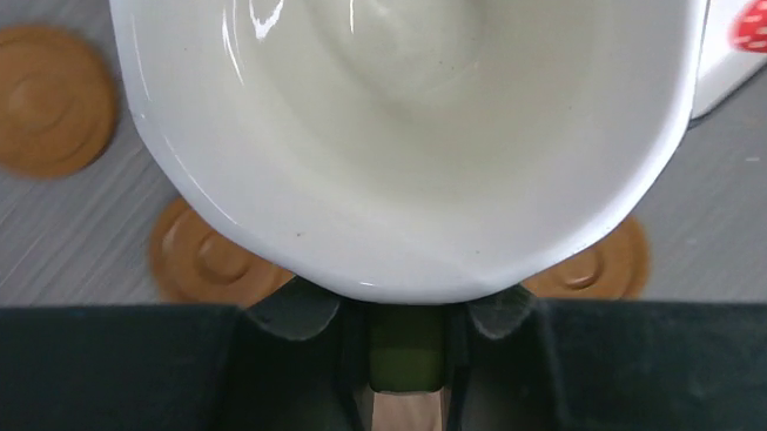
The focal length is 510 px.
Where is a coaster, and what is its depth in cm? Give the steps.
Pixel: (35, 82)
Opposite edges: (36, 26), (36, 176)
Size in the image = 176 − 26 = 150 px
Real size ≈ 10.7 cm
Depth = focal length × real size ÷ size in the image = 510 × 10.7 ÷ 150 = 36.4 cm
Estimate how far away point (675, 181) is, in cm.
38.7
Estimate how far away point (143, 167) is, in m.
0.374
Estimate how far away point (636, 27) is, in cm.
8.5
